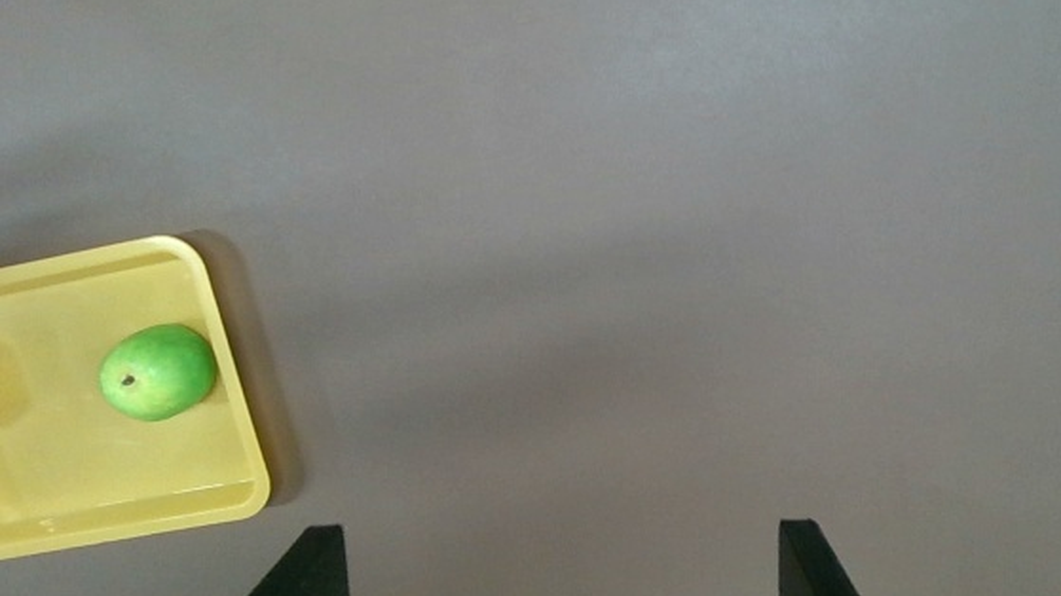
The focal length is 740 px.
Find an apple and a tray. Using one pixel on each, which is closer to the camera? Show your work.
Apple: at (158, 371), depth ≈ 59.5 cm
Tray: at (90, 475), depth ≈ 69.3 cm
Comparison: 59.5 < 69.3
Answer: apple
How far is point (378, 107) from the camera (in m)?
0.612
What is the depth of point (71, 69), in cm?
62.7
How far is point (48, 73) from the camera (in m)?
0.630
